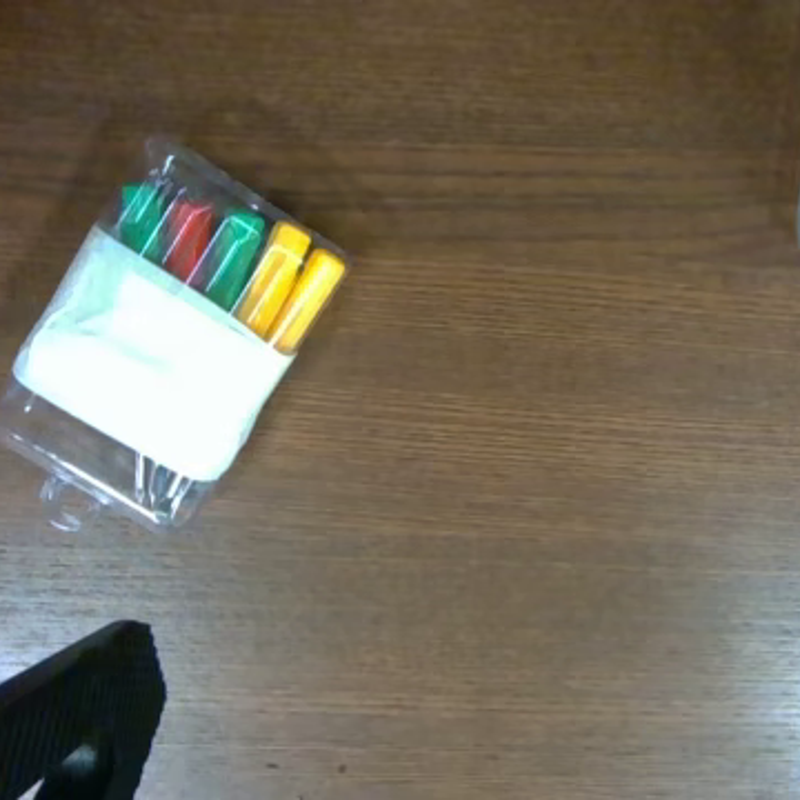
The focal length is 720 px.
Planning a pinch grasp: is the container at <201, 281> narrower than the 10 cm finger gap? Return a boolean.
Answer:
true
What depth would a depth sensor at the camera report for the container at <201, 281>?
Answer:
The estimated depth of the container at <201, 281> from the camera is 22.0 cm.
